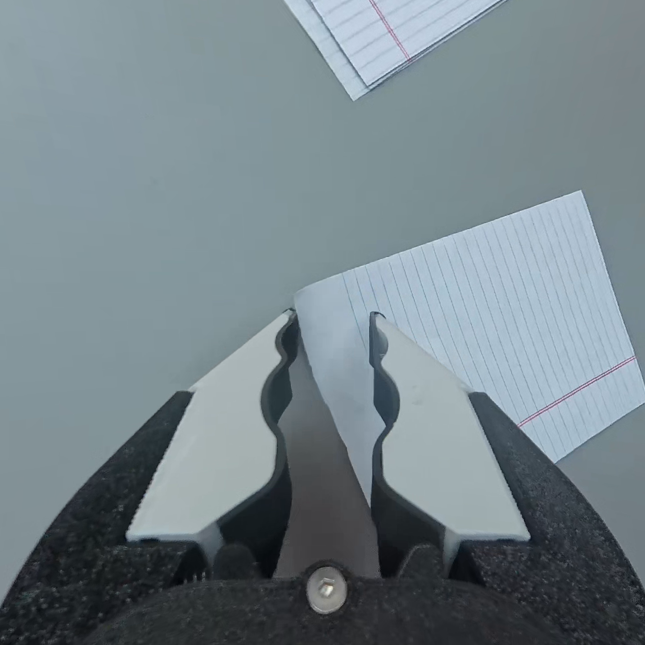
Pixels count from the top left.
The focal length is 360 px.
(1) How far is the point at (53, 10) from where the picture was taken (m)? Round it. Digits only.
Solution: 0.15
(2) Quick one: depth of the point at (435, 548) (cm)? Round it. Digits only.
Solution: 6
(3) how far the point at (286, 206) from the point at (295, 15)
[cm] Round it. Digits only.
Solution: 8
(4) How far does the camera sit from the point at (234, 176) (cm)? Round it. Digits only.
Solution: 16
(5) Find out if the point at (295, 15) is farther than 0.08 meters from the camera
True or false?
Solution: true
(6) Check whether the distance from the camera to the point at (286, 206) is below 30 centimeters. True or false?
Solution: true
